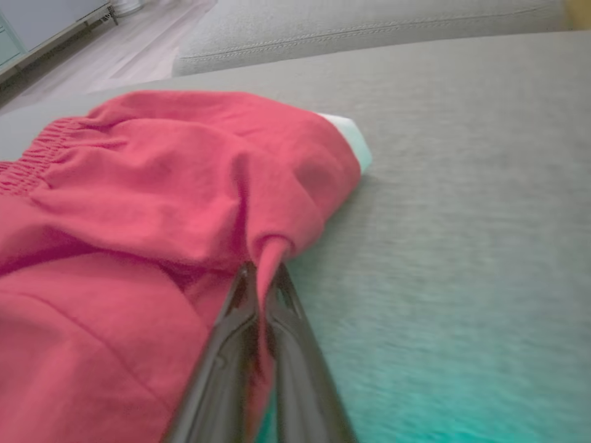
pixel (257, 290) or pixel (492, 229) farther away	pixel (492, 229)
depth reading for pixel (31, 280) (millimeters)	75
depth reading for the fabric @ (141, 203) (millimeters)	94
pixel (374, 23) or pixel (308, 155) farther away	pixel (374, 23)
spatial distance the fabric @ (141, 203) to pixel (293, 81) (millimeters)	165
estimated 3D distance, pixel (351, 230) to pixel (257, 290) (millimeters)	49
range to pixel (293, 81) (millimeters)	223
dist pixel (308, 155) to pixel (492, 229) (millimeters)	66
